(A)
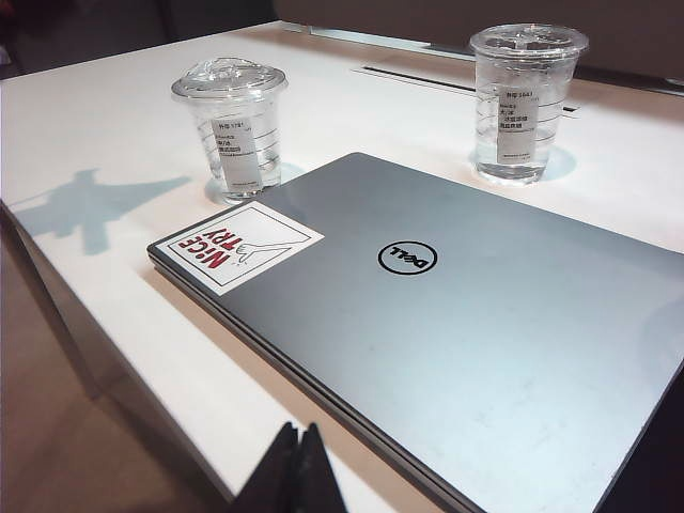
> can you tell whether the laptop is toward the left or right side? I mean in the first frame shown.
right
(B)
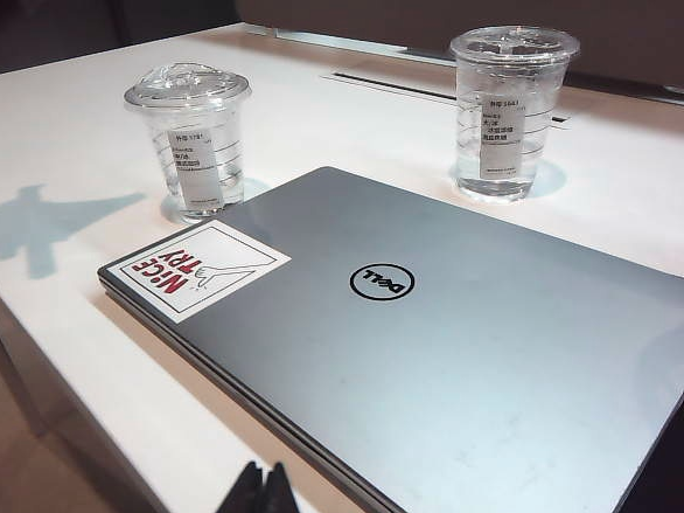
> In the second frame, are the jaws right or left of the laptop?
left
